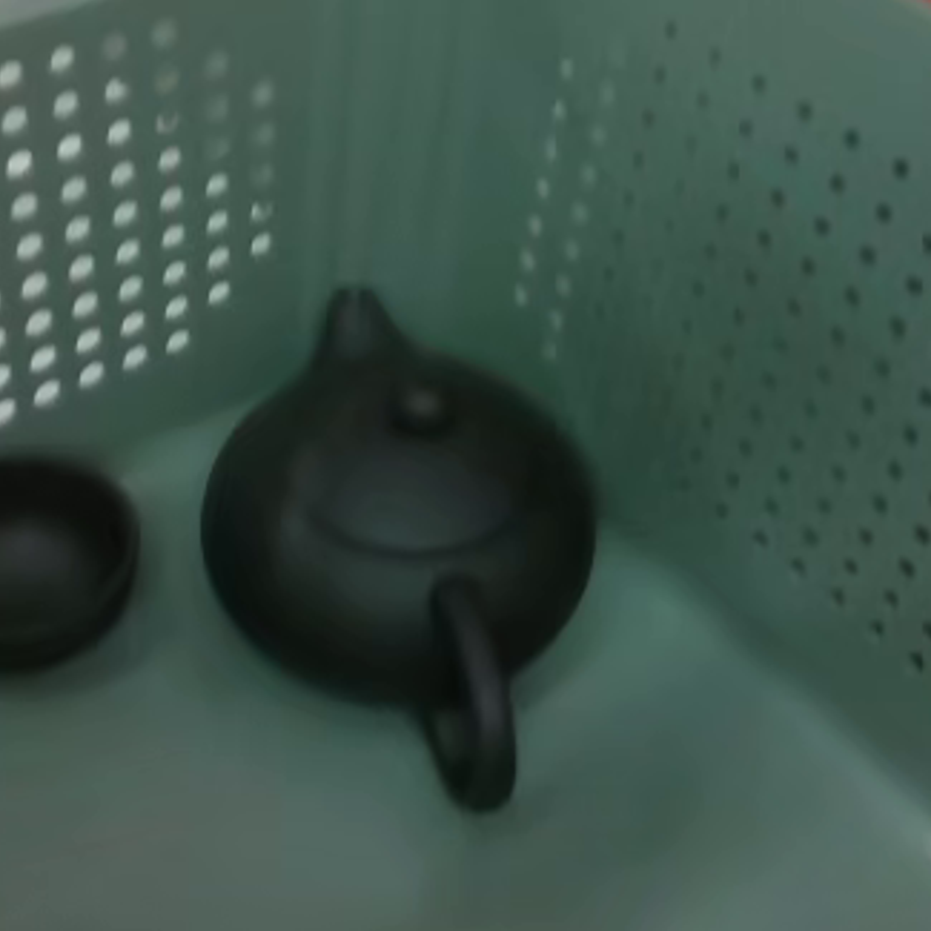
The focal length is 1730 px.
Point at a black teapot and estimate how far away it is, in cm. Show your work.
Position in the image: (399, 511)
Edge pixels: (248, 419), (549, 643)
Size in the image = √((549 - 248)² + (643 - 419)²) = 375 px
Physical size ≈ 8.1 cm
Depth = focal length · physical size / size in the image = 1730 · 8.1 / 375 = 37.4 cm
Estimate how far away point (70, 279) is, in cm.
34.8
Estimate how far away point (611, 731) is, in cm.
36.6
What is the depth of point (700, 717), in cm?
37.2
